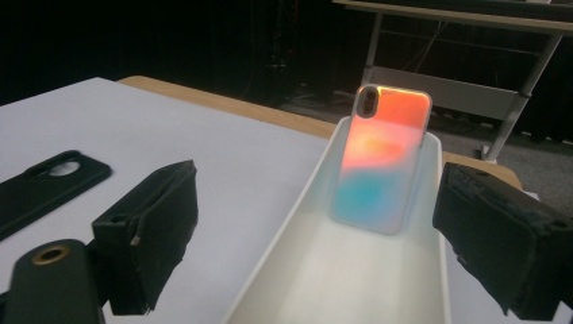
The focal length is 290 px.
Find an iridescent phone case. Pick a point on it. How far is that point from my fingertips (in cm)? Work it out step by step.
Where the fingertips would meet: pixel (309, 178), depth ≈ 11.2 cm
Iridescent phone case: pixel (381, 162), depth ≈ 29.3 cm
Ahead = object depth − fingertip depth = 29.3 − 11.2 = 18.1 cm
Right of the fingertips ≈ 8.7 cm
Down from the fingertips ≈ -0.5 cm
Total distance = √(ahead² + right² + down²) = √(18.1² + 8.7² + (-0.5)²) = 20.1 cm
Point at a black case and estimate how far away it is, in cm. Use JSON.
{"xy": [47, 185], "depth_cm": 32.0}
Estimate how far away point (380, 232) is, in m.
0.30
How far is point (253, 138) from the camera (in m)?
0.45
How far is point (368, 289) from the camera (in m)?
0.25
